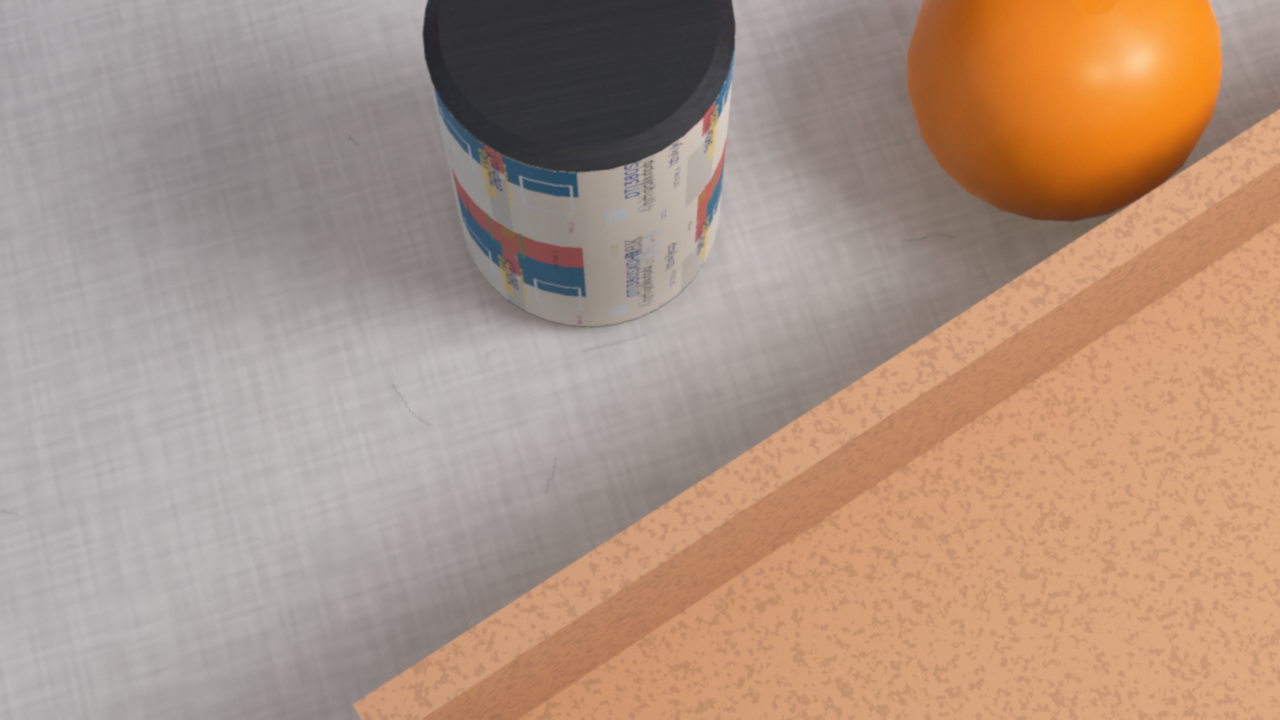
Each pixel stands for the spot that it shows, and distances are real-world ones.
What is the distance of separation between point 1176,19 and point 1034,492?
0.13 m

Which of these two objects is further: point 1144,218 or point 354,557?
point 354,557

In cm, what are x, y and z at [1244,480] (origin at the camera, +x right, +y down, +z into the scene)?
(16.5, 3.3, 51.6)

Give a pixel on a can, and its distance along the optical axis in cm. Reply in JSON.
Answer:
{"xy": [584, 145], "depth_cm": 43.2}

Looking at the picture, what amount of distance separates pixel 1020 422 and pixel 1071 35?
10.8 cm

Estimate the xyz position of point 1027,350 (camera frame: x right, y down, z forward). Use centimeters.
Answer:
(9.9, -0.2, 48.2)

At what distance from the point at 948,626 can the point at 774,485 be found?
0.295 ft

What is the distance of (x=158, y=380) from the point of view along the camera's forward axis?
52.9 cm

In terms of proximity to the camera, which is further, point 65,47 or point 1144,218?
point 65,47

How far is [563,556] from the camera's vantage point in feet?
1.68

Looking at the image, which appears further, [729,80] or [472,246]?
[472,246]

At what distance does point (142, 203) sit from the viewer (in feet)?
1.80

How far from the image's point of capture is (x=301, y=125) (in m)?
0.56

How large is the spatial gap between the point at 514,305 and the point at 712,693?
0.12 m

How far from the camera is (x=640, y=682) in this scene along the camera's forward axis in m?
0.50

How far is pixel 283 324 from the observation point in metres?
0.54

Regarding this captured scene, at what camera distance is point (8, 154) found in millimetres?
553

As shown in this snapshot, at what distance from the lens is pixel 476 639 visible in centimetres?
42.9
